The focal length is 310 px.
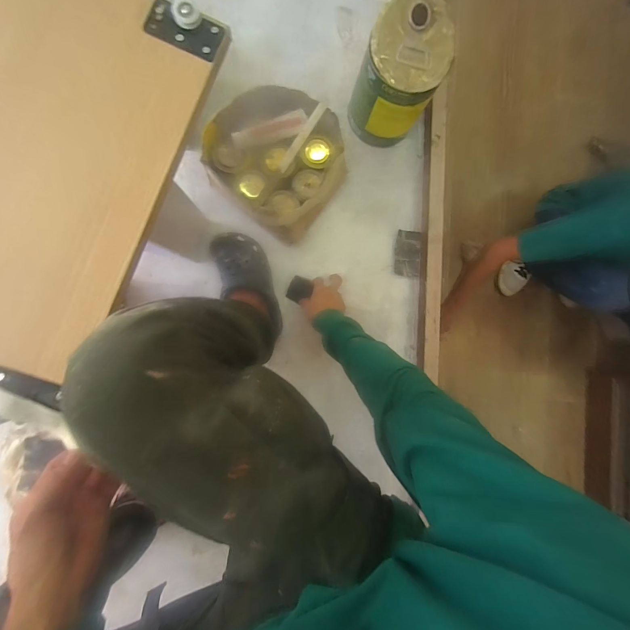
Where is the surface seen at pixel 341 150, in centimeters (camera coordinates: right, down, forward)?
(5.6, -34.8, 63.0)

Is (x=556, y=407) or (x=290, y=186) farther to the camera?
(x=556, y=407)

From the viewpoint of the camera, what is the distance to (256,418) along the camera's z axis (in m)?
0.258

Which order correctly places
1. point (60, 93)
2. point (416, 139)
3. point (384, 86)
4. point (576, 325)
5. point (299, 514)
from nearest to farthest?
1. point (299, 514)
2. point (60, 93)
3. point (384, 86)
4. point (416, 139)
5. point (576, 325)

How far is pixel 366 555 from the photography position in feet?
1.030

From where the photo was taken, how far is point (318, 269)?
2.392 feet

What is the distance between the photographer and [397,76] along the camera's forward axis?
0.539 m

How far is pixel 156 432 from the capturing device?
0.754 ft

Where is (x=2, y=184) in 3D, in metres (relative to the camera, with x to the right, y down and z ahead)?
(-0.349, -0.147, 0.344)

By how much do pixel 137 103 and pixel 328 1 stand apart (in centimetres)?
68.0

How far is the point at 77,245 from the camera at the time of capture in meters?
0.354

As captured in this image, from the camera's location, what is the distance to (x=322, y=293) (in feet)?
2.041

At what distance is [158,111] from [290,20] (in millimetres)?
626

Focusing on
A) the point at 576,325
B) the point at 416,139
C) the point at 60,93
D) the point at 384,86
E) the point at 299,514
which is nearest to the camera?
the point at 299,514

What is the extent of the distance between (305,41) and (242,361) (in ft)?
2.661

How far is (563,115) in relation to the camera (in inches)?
46.46

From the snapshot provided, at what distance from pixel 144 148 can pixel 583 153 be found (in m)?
1.596

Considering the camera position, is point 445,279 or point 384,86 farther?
point 445,279

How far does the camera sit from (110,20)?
346 mm

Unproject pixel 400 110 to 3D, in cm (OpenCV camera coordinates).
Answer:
(17.1, -40.9, 59.1)

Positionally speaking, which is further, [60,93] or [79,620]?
[60,93]

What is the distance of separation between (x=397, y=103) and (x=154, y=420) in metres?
0.664

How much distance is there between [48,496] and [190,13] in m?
0.526
